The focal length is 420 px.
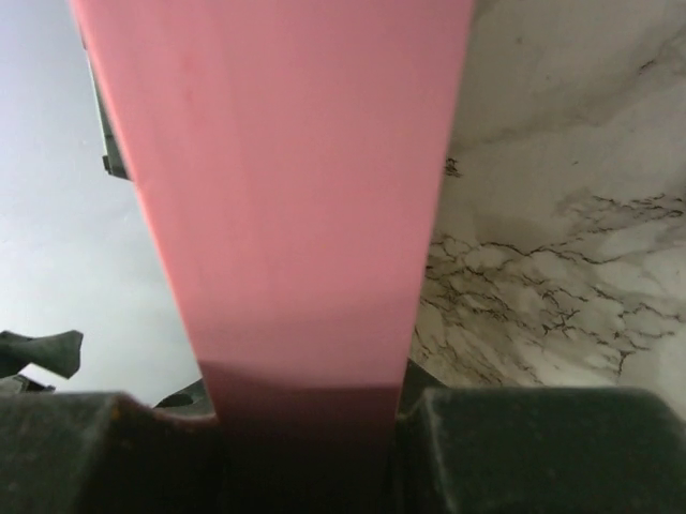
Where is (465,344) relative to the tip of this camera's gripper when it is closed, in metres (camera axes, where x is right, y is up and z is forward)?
(0.086, -0.037, 0.133)

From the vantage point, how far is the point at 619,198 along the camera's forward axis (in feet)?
0.58

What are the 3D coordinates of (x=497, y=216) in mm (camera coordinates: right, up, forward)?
(87, 24, 239)

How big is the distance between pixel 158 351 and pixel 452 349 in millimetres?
772

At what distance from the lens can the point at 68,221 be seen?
2.372 feet

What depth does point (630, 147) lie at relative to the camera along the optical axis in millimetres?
170

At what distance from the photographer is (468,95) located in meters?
0.24

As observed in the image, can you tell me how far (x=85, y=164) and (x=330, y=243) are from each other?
0.80 metres

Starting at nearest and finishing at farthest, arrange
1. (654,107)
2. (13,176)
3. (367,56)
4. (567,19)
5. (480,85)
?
(367,56)
(654,107)
(567,19)
(480,85)
(13,176)

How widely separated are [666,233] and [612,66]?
0.235 ft

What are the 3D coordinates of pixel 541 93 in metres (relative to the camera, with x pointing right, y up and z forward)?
(0.095, 0.080, 0.202)

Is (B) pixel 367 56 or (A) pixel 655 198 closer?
(B) pixel 367 56

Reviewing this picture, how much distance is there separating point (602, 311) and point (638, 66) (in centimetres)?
10.5

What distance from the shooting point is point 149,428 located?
0.03 metres

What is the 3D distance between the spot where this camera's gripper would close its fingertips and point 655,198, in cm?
13.7

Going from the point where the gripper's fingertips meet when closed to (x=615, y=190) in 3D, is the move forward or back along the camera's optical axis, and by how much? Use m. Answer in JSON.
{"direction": "forward", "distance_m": 0.029}

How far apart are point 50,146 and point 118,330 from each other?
1.199ft

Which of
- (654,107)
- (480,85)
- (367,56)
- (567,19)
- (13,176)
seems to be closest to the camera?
(367,56)

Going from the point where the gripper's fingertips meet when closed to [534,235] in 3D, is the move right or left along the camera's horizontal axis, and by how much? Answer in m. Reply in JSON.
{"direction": "right", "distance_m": 0.105}

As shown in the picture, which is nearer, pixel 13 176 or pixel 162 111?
pixel 162 111

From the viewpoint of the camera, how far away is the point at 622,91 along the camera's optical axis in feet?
0.56

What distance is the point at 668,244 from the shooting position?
16.4cm

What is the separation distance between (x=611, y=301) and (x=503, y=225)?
68 millimetres

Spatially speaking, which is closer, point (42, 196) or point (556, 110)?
point (556, 110)

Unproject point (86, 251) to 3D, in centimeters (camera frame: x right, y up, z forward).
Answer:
(-47.0, 1.5, 75.4)

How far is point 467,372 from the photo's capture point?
28.7 cm

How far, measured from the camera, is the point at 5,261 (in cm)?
70.6
